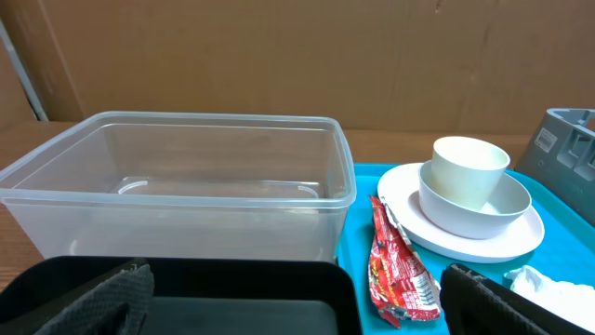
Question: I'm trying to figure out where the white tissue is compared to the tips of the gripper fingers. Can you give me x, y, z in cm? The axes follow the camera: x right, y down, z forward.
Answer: (21.6, 7.1, 14.7)

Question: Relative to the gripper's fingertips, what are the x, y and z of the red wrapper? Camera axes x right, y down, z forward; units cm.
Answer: (9.9, 7.4, 18.3)

